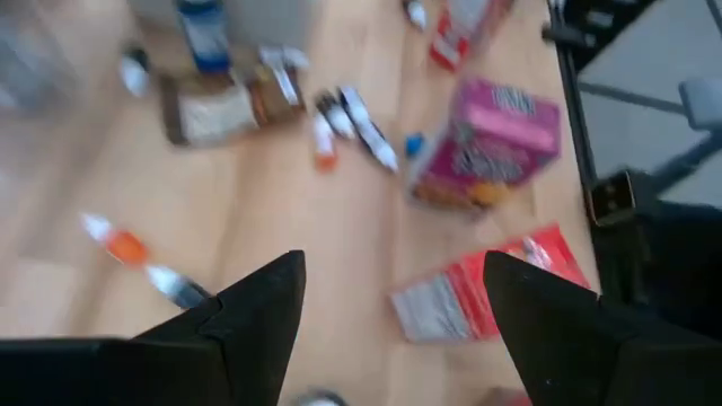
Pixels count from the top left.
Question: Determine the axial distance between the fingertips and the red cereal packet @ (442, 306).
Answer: Around 0.078 m to go.

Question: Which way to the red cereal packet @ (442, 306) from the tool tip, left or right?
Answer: From what I can see, right.

